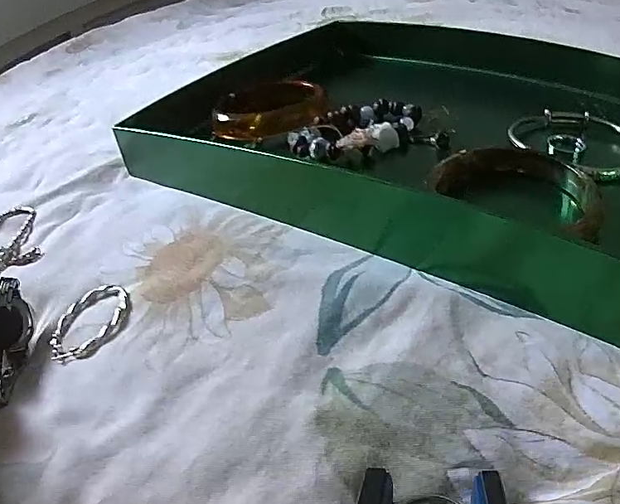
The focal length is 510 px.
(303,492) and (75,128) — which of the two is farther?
(75,128)

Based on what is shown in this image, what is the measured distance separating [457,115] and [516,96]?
5.3 cm

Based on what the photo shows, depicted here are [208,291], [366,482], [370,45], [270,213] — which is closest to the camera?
[366,482]

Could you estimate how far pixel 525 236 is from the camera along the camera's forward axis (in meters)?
0.143

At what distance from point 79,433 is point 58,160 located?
0.977 feet

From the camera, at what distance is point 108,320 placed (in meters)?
0.197

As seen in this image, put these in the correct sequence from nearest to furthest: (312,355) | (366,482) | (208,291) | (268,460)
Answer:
(366,482) < (268,460) < (312,355) < (208,291)

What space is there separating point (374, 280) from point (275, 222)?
0.063 m

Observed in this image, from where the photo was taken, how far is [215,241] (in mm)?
220

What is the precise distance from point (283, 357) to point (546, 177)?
14.2 cm

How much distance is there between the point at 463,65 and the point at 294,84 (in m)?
0.125

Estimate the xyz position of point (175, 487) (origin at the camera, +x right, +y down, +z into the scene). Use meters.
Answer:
(-0.040, 0.062, 0.127)

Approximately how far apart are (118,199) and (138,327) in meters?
0.123

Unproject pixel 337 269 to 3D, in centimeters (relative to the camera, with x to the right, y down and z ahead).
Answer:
(1.0, 0.7, 18.8)

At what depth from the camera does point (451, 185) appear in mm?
216

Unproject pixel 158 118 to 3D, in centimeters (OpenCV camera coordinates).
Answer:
(-10.1, -8.8, 31.7)

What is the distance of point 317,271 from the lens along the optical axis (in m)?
0.189

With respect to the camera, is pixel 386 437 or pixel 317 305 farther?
pixel 317 305

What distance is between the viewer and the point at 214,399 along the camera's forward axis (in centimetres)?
15.1

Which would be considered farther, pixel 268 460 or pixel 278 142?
pixel 278 142

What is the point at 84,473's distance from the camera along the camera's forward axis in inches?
5.43

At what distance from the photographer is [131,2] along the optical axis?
1597mm

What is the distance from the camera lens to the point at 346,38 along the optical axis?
41.0 centimetres
